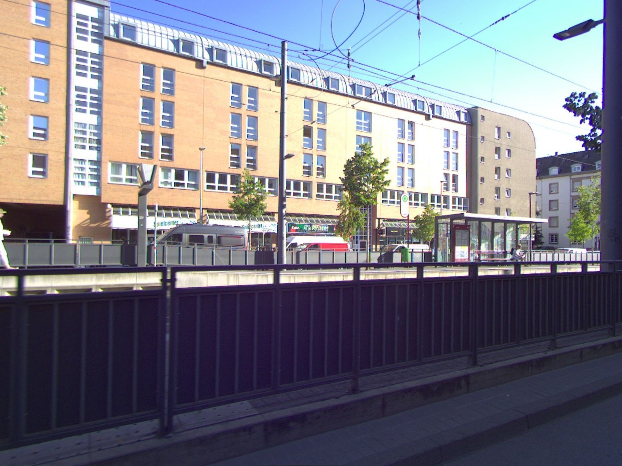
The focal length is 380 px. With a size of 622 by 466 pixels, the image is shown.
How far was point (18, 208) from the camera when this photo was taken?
3692cm

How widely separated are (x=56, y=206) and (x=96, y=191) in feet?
23.5

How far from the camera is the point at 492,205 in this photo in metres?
55.0

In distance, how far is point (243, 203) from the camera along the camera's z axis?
29.7m

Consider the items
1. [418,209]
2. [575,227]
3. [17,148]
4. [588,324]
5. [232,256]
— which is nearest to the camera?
[588,324]

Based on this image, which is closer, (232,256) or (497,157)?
(232,256)

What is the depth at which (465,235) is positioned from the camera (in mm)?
22088

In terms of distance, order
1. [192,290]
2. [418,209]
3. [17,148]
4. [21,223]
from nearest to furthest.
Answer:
[192,290] → [17,148] → [21,223] → [418,209]

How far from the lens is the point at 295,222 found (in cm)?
3831

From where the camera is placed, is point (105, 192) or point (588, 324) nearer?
point (588, 324)

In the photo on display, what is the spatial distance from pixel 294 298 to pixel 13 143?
29112 mm

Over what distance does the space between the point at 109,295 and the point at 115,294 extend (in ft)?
0.45

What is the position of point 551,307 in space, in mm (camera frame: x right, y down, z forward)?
(2788, 830, 4497)

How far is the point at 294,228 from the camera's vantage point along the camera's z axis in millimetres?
38298

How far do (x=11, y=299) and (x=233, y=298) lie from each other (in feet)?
16.3

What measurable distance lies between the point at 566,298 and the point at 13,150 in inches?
1352

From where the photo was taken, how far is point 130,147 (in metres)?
31.4

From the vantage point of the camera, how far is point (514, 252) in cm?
2353

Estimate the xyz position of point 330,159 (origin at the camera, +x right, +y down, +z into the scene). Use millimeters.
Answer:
(2069, -7515, 41048)

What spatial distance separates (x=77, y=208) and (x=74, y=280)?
23834mm

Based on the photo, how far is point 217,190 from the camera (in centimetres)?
3501

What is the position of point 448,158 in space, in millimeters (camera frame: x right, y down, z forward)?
(17935, -9324, 50277)

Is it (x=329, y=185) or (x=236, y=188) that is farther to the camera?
(x=329, y=185)
